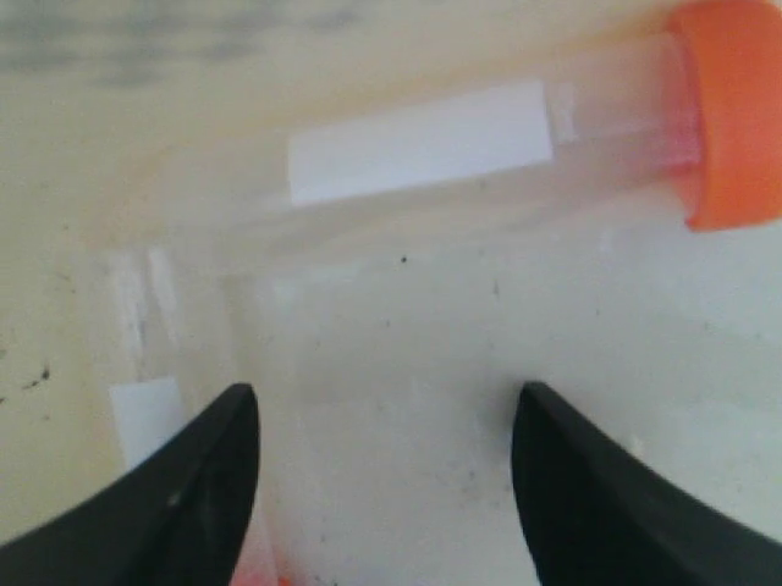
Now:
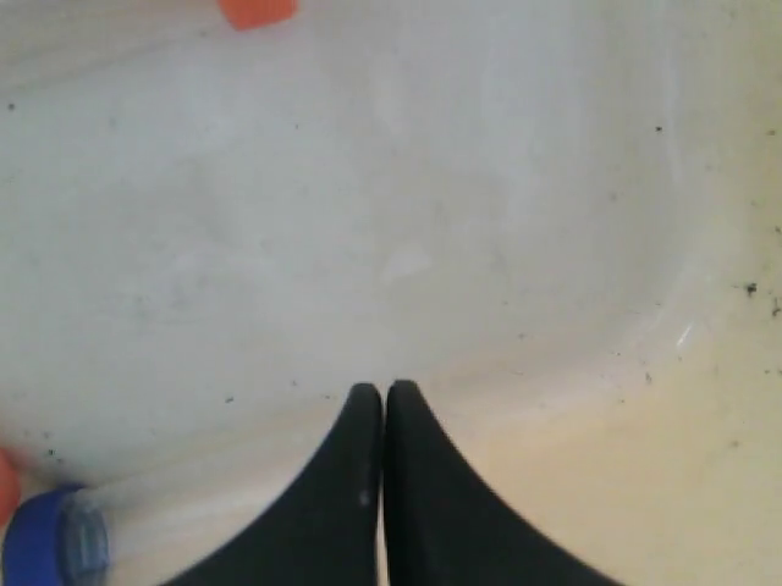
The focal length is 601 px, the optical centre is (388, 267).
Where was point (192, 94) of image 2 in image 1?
[604, 281]
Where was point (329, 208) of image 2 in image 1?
[732, 429]
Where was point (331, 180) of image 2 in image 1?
[744, 398]
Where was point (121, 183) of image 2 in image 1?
[501, 357]
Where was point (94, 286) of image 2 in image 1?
[442, 452]
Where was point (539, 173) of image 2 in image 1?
out of view
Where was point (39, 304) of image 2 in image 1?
[384, 457]
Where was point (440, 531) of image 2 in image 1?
on the gripper
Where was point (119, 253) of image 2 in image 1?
[476, 425]
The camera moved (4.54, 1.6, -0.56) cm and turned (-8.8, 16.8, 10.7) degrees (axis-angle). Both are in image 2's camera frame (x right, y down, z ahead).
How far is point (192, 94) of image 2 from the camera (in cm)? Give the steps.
In image 1: (604, 281)
Lens distortion: small
With the camera's turn undone = (604, 281) rotated by (8.8, -16.8, -10.7) degrees = (412, 167)
Parallax in x = 412 − 192 = 220 px
Pixels from centre = 412 − 388 = 24 px
Depth = (focal length × move right − pixels from centre × move ahead) / parallax = (601 × 4.54 − 24 × (-0.56)) / 220 = (2728.54 − (-13.44)) / 220 = 2741.98 / 220 = 12.5 cm
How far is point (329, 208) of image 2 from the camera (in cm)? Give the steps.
In image 1: (732, 429)
Lens distortion: small
With the camera's turn undone = (732, 429) rotated by (8.8, -16.8, -10.7) degrees = (535, 278)
Parallax in x = 535 − 329 = 206 px
Pixels from centre = 535 − 388 = 147 px
Depth = (focal length × move right − pixels from centre × move ahead) / parallax = (601 × 4.54 − 147 × (-0.56)) / 206 = (2728.54 − (-82.32)) / 206 = 2810.86 / 206 = 13.6 cm
